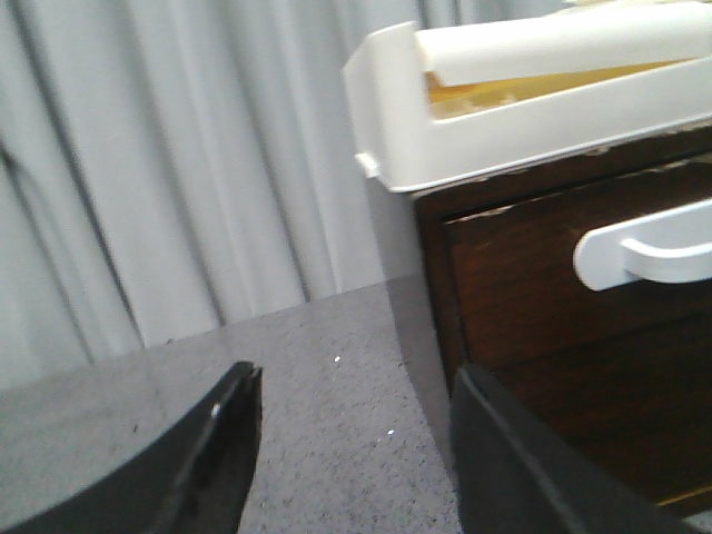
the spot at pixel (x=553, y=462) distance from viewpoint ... 3.0 inches
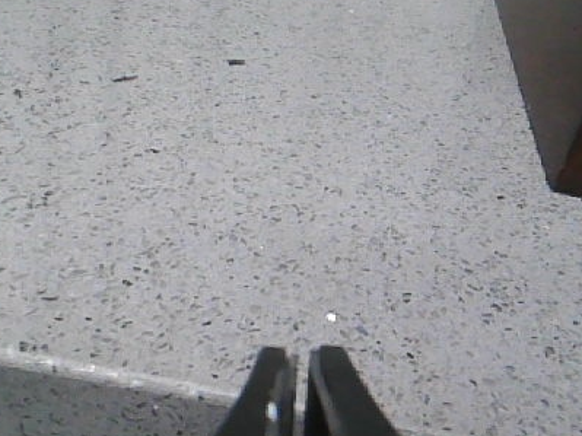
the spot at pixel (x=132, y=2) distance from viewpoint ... 14.4 inches
